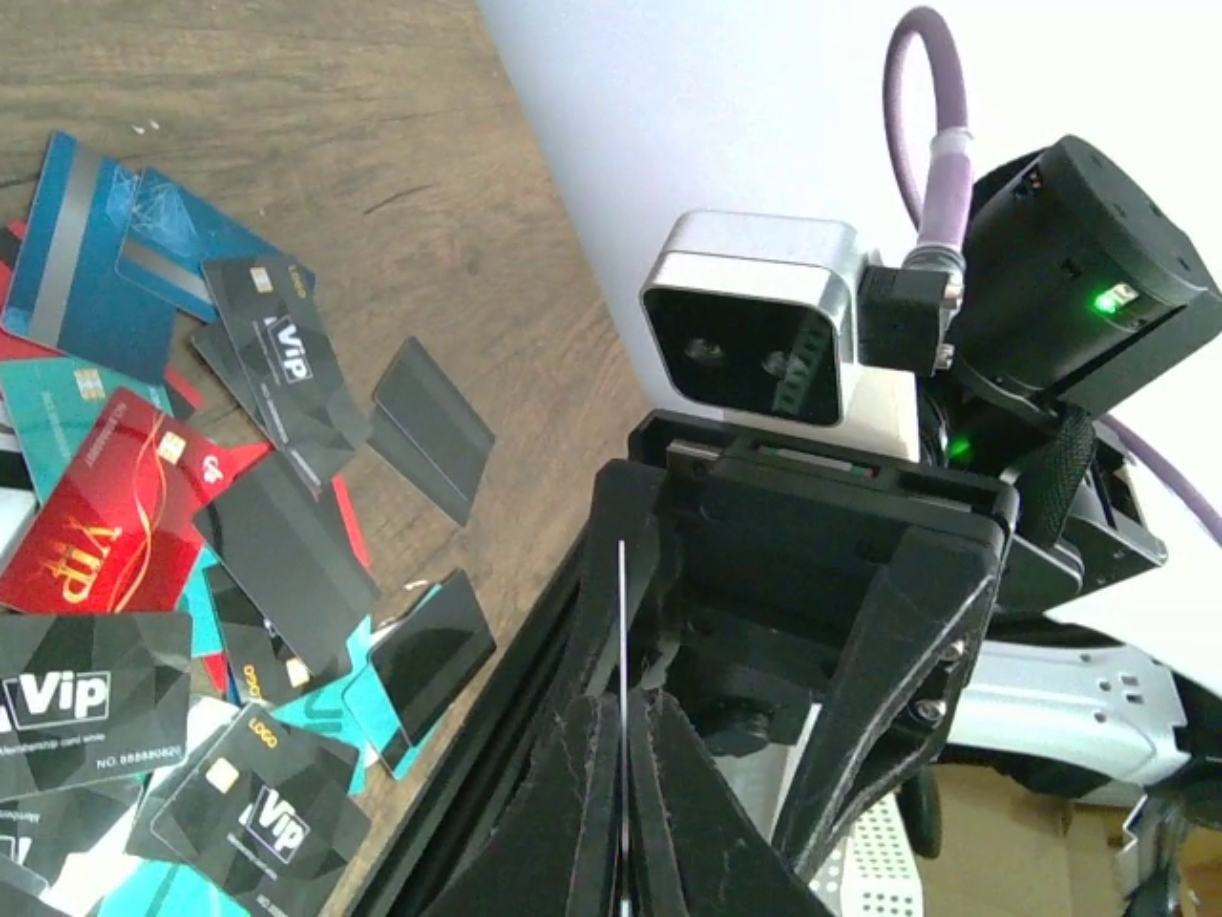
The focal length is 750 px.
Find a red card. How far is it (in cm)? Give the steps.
Pixel: (107, 516)
Edge pixels: (73, 615), (186, 426)
Apparent span = sqrt((186 - 73)^2 + (615 - 426)^2) = 220 px
True span: about 8.0 cm
Distance from the camera = focal length * true span / apparent span = 750 * 8.0 / 220 = 27.3 cm
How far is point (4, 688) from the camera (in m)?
0.23
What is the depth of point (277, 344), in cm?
34.0
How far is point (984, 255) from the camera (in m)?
0.21
